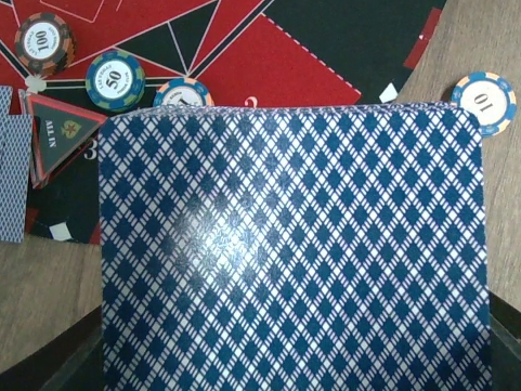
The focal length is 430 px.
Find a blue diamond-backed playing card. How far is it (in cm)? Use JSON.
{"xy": [295, 252], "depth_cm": 6.6}
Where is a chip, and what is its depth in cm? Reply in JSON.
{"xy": [483, 93], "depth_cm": 26.5}
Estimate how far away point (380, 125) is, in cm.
6.9
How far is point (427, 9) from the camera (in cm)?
28.0
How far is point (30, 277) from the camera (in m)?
0.29
